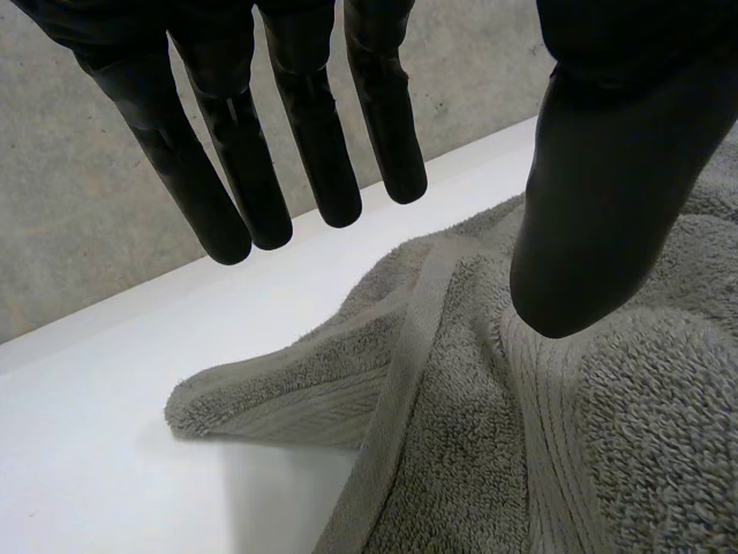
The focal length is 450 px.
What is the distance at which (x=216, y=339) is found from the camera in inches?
14.35

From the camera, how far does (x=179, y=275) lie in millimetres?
613

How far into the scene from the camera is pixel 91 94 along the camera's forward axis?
0.566 metres

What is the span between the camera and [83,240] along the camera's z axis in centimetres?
60.8

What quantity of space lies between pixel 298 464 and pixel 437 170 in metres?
0.540

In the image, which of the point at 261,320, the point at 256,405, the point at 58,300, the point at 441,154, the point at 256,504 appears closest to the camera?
the point at 256,504

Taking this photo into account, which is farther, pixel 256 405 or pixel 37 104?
pixel 37 104

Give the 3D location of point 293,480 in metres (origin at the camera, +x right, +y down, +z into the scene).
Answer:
(-0.034, 0.089, 0.201)

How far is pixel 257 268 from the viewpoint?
20.02 inches

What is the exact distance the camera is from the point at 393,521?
0.155 meters

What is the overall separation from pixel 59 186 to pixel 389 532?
627 millimetres

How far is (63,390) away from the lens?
378 millimetres

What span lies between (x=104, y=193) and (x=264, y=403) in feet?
1.674

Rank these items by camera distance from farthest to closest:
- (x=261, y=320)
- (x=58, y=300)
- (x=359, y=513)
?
(x=58, y=300), (x=261, y=320), (x=359, y=513)

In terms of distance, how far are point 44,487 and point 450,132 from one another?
0.701m

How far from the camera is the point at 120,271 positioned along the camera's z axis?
635mm

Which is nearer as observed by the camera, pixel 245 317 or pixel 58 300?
pixel 245 317

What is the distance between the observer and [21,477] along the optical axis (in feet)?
0.914

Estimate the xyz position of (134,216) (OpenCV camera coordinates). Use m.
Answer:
(-0.326, -0.089, 0.622)

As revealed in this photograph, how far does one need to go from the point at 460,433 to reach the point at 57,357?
47.6 centimetres

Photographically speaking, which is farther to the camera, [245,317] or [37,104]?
[37,104]

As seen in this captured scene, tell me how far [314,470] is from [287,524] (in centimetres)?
2.6

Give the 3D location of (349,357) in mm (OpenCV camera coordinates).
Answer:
(-10, 36, 215)
